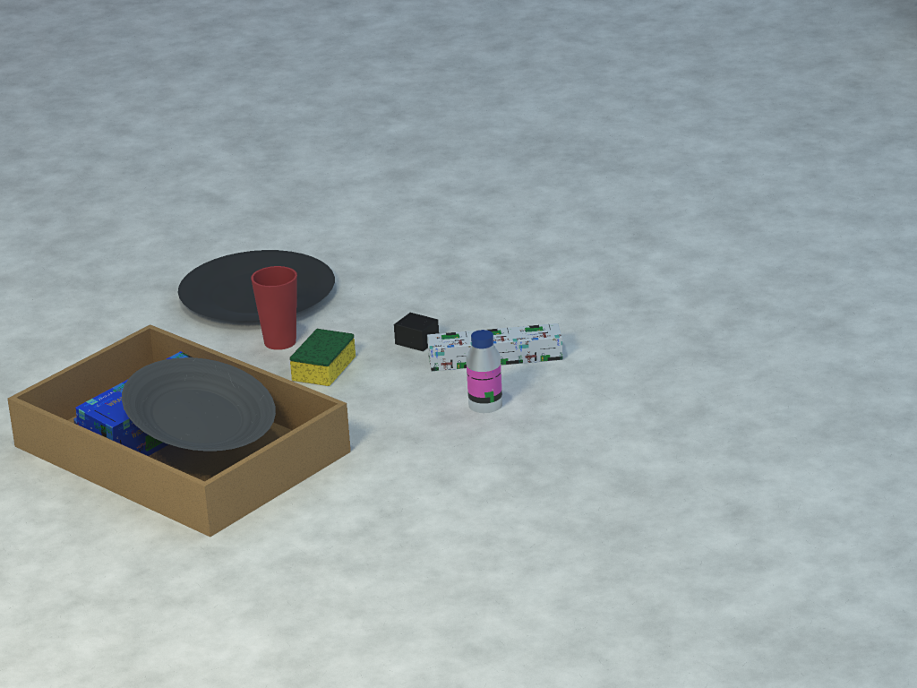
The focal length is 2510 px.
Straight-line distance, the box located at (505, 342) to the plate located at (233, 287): 0.5 m.
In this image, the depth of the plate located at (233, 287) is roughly 3.8 m.
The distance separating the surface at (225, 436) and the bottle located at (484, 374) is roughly 0.4 m.
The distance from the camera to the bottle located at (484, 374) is 3.4 m.
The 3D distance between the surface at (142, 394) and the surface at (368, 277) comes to 0.6 m.
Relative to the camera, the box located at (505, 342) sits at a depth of 3.5 m.
